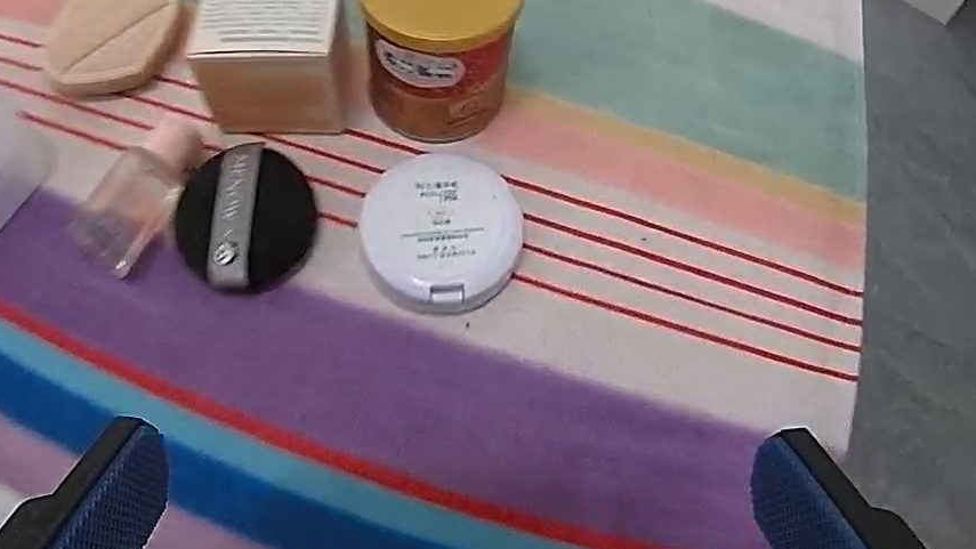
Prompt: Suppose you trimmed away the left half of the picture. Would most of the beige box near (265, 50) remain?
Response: No.

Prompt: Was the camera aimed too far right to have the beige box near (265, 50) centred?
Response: Yes.

